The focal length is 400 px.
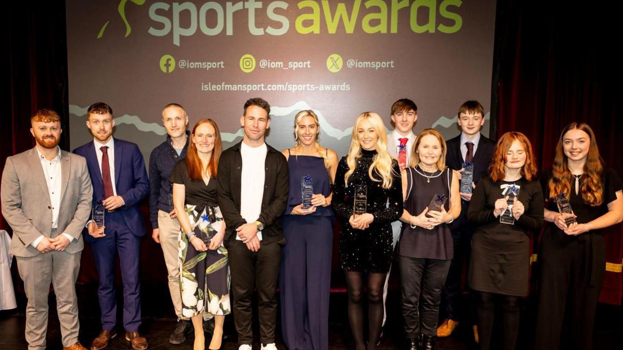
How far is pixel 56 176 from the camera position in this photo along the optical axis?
9.66ft

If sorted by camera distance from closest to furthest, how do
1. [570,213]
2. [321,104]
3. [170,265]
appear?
1. [570,213]
2. [170,265]
3. [321,104]

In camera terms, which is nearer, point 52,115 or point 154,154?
point 52,115

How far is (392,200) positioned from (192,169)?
148cm

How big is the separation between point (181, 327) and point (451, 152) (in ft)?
9.29

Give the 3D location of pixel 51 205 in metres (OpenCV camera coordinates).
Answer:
(-1.91, 0.22, 2.89)

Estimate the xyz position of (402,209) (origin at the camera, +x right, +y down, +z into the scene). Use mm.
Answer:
(640, 241, 2797)

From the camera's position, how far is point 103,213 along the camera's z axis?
3.11m

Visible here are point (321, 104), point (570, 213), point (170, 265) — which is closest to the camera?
point (570, 213)

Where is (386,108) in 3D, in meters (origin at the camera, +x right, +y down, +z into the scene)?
(0.86, -0.76, 4.55)

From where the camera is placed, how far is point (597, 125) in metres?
4.47

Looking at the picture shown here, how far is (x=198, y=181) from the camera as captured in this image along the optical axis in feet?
9.65

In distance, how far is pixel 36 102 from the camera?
15.2ft

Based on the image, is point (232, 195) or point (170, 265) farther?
point (170, 265)

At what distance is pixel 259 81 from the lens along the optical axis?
15.1 ft

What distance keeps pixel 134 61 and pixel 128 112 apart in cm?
61

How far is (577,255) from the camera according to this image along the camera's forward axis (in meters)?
2.75

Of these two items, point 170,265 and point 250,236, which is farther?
point 170,265

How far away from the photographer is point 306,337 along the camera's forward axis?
10.1ft

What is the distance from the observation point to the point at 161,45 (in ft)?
15.2

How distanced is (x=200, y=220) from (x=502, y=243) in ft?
7.13

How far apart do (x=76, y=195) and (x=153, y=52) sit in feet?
7.48

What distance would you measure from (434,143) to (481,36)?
7.58 feet
